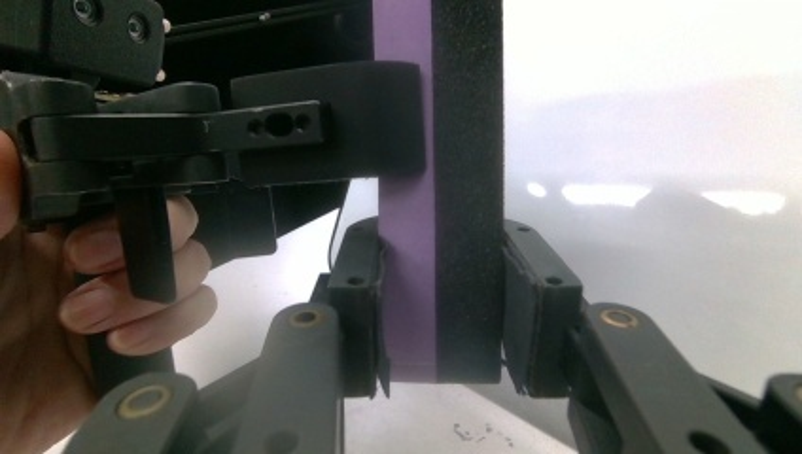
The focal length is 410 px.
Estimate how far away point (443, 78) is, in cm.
7.9
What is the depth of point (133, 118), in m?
0.080
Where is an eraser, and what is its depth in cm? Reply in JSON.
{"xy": [439, 190], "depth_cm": 8.1}
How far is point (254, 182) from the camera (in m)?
0.085
